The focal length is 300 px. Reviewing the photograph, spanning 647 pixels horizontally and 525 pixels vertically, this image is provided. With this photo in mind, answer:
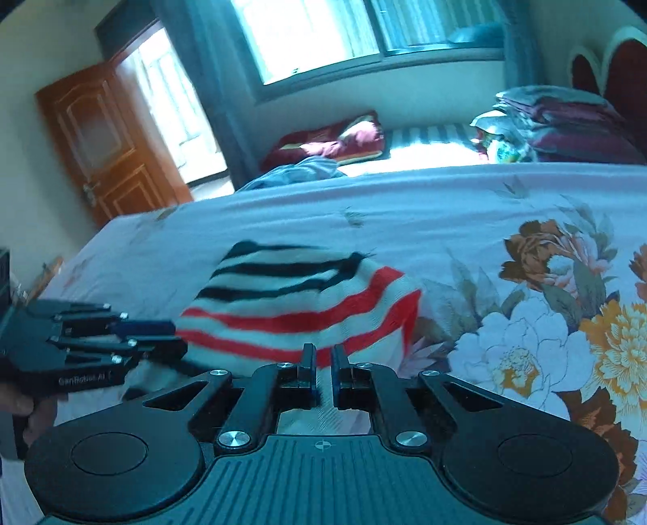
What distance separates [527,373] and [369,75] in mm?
1786

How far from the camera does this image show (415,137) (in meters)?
1.40

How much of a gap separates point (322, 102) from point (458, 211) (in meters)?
1.63

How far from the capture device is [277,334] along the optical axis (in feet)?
0.80

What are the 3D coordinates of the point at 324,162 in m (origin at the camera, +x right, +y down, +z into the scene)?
(0.005, -0.405, 1.001)

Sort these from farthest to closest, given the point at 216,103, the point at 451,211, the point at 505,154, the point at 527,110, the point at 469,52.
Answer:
the point at 216,103
the point at 469,52
the point at 505,154
the point at 527,110
the point at 451,211

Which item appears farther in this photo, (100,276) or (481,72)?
(481,72)

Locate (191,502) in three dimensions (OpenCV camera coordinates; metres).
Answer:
(-0.022, 0.037, 0.036)

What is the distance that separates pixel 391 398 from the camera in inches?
2.88

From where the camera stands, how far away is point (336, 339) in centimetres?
22.1

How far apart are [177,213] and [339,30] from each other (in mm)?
1621

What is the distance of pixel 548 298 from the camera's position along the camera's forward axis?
0.22 meters

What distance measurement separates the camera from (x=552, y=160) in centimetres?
59.8

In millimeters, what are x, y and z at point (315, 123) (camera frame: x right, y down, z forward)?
(-51, -974, 1716)

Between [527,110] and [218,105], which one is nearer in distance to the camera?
[527,110]

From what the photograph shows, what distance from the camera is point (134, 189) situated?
2071 mm

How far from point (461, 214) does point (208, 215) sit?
0.47m

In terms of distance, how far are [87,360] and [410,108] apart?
1836 millimetres

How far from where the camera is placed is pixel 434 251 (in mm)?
311

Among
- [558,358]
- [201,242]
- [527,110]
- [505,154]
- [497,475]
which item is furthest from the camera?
[505,154]

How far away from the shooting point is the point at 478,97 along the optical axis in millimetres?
1330

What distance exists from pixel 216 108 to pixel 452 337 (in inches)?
78.37
